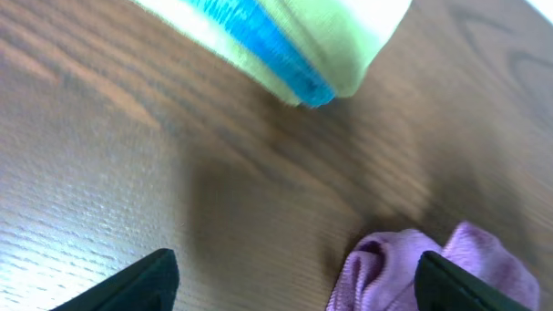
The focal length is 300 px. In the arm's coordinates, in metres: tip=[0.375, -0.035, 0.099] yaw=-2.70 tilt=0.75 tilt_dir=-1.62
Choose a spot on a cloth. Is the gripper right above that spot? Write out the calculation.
Cloth: at (373, 293)
Going straight down, the gripper lands at: (225, 239)
Offset right in the image: about 0.094 m
Offset up in the image: about -0.035 m
Image right, in the arm's axes = (cos(yaw), sin(yaw)) = (cos(-2.70), sin(-2.70)) = (-0.904, -0.427)
Image up, in the arm's axes = (-sin(yaw), cos(yaw)) = (0.427, -0.904)
Move = offset right * image right + offset up * image up = 0.094 * (-0.904, -0.427) + (-0.035) * (0.427, -0.904) = (-0.100, -0.008) m
Goal = tip + move = (0.375, -0.035) + (-0.100, -0.008) = (0.275, -0.043) m
Length of the move = sqrt((-0.100)^2 + (-0.008)^2) = 0.100 m
Lined up (within 0.02 m)? 0.100 >= 0.02, so no
